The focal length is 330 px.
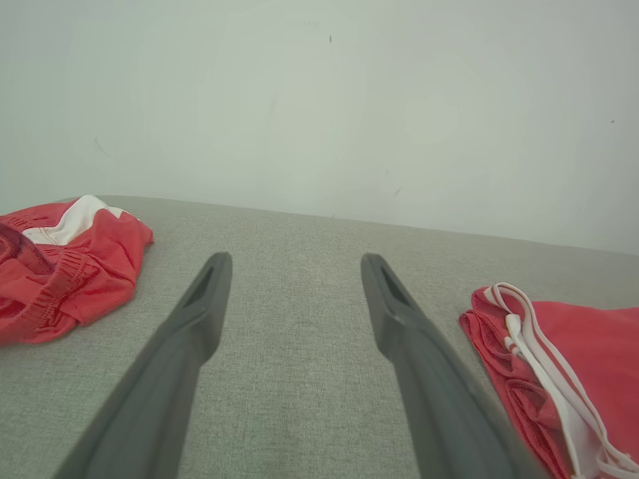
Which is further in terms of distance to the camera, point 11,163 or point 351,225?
point 11,163

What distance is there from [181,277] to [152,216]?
0.150 metres

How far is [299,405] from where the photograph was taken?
202 millimetres

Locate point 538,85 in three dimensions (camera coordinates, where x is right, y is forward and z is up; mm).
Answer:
(389, 608, 274)

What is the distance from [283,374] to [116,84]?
0.582m

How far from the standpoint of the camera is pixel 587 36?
581mm

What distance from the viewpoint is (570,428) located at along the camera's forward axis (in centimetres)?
20.0

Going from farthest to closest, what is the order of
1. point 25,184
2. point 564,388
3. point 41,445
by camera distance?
point 25,184 > point 564,388 > point 41,445

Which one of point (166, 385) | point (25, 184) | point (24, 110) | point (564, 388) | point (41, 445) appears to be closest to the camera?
point (166, 385)

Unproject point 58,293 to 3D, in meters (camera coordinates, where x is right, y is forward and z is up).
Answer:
(-0.180, 0.200, -0.037)

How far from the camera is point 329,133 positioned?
1.985ft

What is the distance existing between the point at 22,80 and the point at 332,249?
62.5 centimetres

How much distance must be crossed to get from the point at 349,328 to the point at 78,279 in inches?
8.23

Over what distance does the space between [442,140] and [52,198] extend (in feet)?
2.553

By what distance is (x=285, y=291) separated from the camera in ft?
0.958

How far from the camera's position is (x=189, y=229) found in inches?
14.59

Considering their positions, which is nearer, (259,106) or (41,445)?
(41,445)

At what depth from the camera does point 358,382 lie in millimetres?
223

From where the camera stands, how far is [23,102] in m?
0.520

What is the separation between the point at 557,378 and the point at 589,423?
0.098ft

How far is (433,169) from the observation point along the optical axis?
65.5 centimetres

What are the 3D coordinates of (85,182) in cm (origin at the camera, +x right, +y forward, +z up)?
(-46.3, 59.2, 11.5)

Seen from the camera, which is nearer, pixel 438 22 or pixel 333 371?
pixel 333 371
